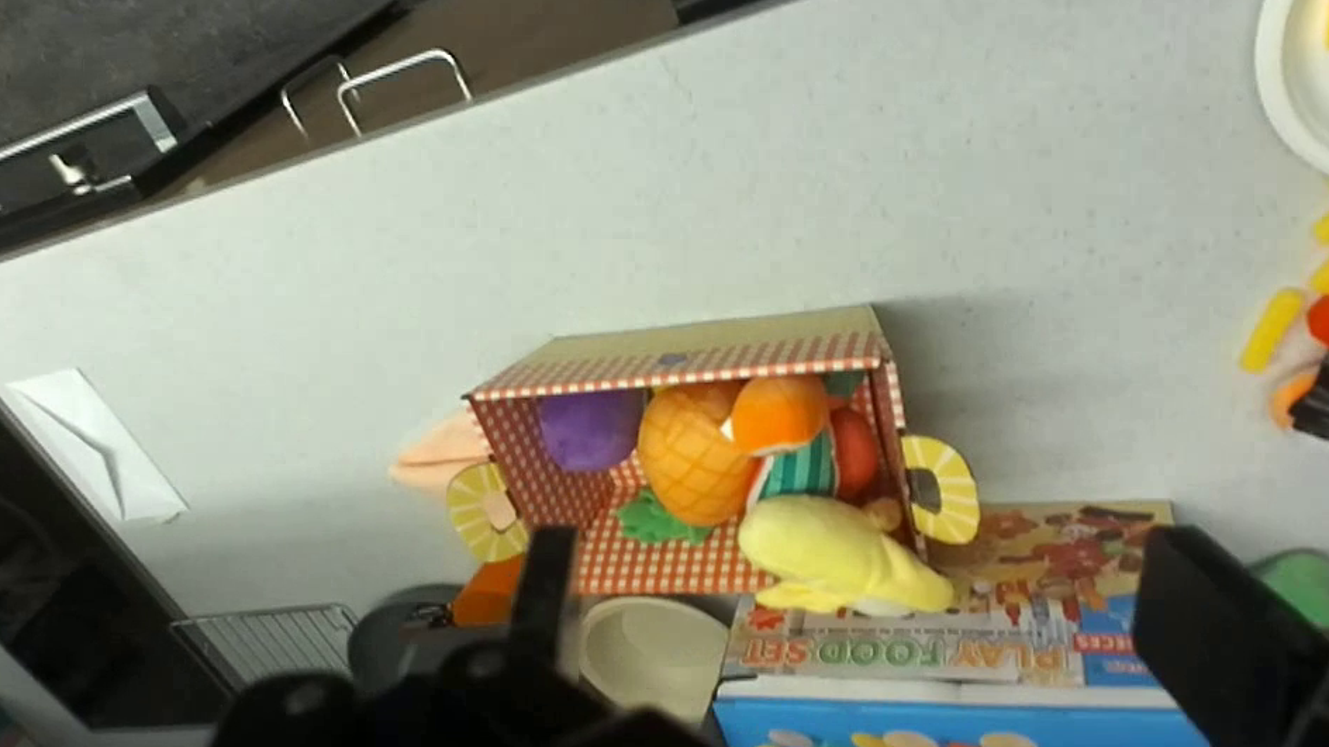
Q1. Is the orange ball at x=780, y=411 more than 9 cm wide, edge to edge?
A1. no

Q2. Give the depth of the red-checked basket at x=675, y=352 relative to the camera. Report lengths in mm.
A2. 652 mm, roughly.

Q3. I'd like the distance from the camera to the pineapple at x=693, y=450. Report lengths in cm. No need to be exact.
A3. Around 63 cm.

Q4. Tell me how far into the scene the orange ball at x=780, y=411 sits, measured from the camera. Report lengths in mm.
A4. I'd estimate 594 mm.

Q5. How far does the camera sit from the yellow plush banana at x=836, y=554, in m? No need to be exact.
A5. I'd say 0.60 m.

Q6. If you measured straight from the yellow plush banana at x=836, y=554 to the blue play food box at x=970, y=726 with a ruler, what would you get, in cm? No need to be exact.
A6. About 14 cm apart.

